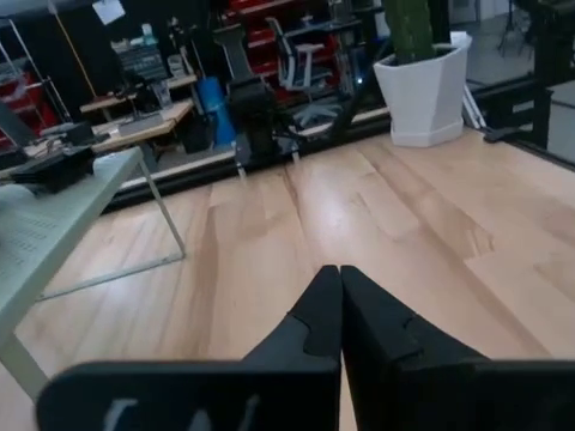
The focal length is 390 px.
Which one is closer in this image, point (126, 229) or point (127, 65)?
point (126, 229)

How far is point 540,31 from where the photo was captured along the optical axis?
2.386ft

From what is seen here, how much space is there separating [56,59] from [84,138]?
2.61 metres

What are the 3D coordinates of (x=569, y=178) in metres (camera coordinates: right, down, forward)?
(0.331, -0.043, 0.436)

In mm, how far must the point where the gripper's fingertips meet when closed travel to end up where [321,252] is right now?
336

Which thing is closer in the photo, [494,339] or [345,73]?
[494,339]

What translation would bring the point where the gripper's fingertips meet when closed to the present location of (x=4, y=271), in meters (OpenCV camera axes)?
(-0.190, 0.014, 0.136)

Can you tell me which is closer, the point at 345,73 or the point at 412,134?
the point at 412,134

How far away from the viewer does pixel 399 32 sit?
23.38 inches

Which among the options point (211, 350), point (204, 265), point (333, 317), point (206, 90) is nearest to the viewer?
point (333, 317)

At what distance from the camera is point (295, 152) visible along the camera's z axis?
738 mm

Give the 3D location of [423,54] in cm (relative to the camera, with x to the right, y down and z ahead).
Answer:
(21.2, -25.0, 59.3)

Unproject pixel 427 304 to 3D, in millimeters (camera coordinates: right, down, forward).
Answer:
(119, 76, 324)

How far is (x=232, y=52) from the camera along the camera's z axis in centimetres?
80.6

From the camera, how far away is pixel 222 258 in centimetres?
49.6

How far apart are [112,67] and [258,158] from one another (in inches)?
159.10

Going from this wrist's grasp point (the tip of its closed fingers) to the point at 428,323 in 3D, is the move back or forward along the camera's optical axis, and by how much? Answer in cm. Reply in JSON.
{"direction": "back", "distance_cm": 3.9}

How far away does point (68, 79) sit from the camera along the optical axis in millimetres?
4036

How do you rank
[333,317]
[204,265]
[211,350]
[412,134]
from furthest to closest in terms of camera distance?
[412,134] > [204,265] > [211,350] > [333,317]

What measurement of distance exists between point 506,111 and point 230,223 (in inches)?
23.08

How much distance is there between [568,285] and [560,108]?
333.5cm

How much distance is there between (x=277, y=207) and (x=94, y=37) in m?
4.30

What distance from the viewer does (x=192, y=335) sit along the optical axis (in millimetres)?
378

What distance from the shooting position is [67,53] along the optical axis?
3.95 meters

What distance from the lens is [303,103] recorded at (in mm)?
4061

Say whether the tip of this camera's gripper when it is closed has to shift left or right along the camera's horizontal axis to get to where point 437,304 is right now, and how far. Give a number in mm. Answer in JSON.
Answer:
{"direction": "right", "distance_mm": 111}

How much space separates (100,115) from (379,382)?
442.7 cm
